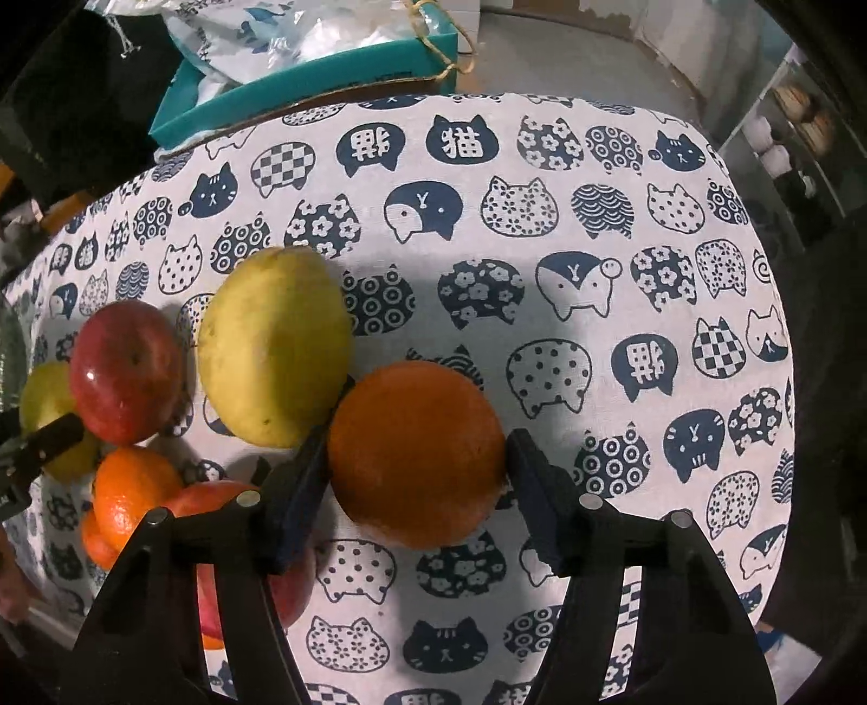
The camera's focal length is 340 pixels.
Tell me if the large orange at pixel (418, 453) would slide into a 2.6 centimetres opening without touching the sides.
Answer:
No
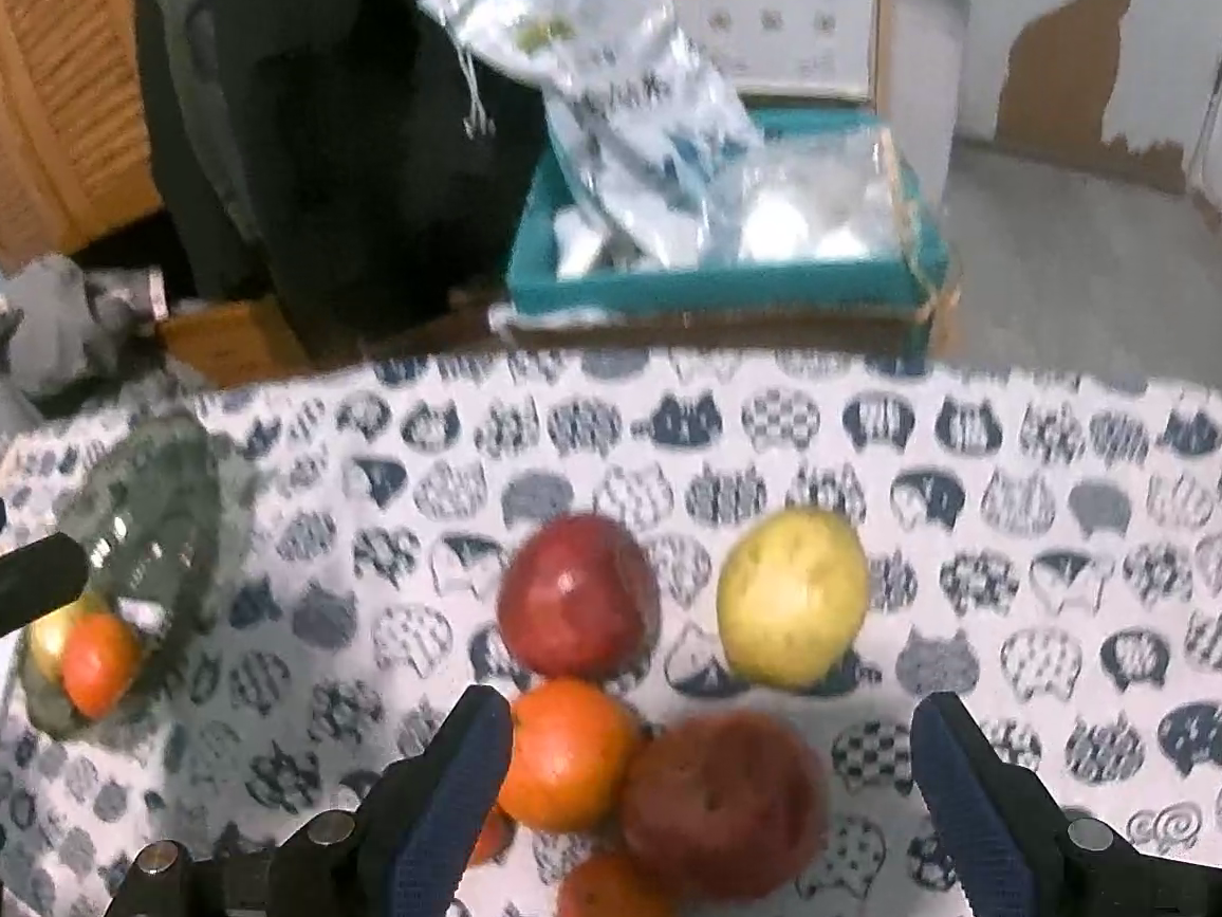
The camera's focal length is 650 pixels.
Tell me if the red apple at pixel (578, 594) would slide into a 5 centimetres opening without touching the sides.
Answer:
No
